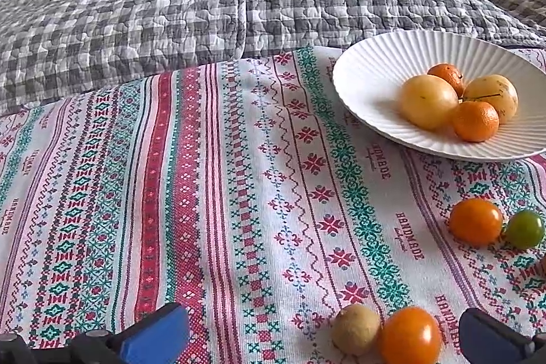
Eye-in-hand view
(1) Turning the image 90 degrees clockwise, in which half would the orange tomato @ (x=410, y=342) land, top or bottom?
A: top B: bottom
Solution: B: bottom
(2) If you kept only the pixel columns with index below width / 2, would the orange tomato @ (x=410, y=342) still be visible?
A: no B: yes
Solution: A: no
